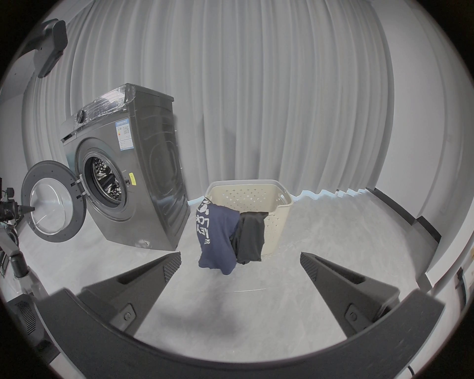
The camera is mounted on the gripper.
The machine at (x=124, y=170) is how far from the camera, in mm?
413

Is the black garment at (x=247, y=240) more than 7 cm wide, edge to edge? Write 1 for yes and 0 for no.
1

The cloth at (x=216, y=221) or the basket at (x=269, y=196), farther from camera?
basket

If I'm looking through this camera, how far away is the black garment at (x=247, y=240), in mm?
501

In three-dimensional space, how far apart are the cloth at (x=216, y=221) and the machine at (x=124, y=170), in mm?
432

